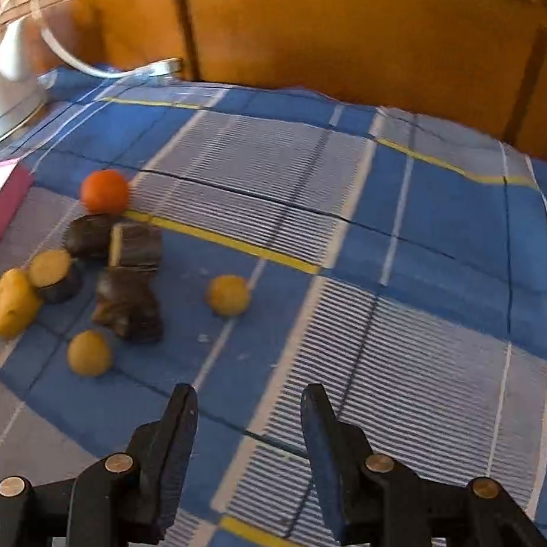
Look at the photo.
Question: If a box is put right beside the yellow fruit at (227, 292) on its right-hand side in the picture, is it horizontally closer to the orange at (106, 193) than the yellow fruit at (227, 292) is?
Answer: No

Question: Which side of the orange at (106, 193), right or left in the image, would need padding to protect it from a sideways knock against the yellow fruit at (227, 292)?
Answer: Right

